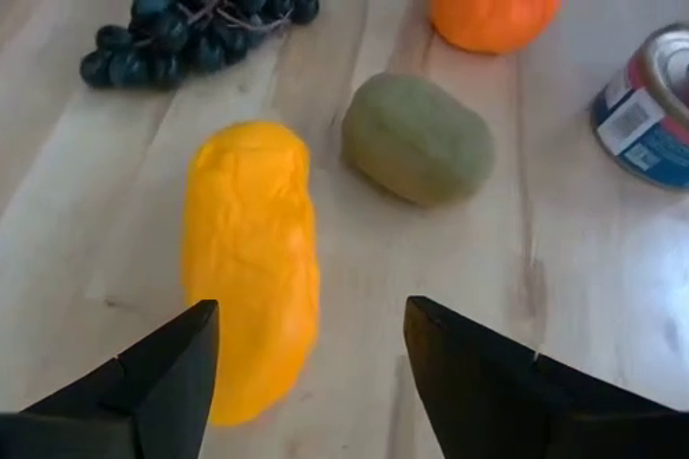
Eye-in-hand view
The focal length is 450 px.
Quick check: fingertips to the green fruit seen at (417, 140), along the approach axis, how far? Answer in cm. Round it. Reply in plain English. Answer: Measured along the approach axis, the fingertips are short of the green fruit seen at (417, 140) by 10 centimetres.
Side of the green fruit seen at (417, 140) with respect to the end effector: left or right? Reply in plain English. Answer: Aligning the TCP with the green fruit seen at (417, 140) requires a shift to the right.
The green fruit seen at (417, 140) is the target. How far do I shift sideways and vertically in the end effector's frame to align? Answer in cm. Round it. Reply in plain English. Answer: In the gripper's own frame, pointing the fingers straight at the green fruit seen at (417, 140) calls for a shift of 5 centimetres right and 3 centimetres up.
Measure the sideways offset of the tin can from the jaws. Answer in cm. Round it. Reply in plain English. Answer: Centering the tool tip on the tin can calls for a sideways translation of 18 centimetres right.
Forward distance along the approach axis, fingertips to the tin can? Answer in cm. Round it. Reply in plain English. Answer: Moving straight along its axis, the tool tip reaches the level of the tin can after 14 centimetres.
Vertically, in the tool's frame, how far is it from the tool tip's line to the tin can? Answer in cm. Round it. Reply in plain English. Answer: Looking through the wrist camera, the vertical separation between the gripper's forward line and the tin can is 4 centimetres up.
